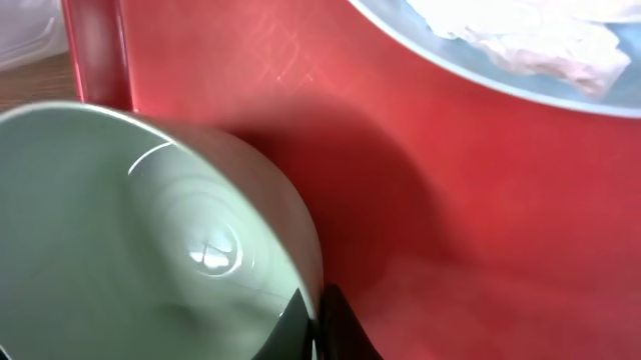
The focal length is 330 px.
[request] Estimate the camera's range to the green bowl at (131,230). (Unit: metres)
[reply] 0.132 m.
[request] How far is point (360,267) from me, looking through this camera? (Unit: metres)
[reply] 0.117 m.
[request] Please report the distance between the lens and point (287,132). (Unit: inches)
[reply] 4.6 in.
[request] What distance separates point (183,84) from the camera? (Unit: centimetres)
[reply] 13.4 cm.
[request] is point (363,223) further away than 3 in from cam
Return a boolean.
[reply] True
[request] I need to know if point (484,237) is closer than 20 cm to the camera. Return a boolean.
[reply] True
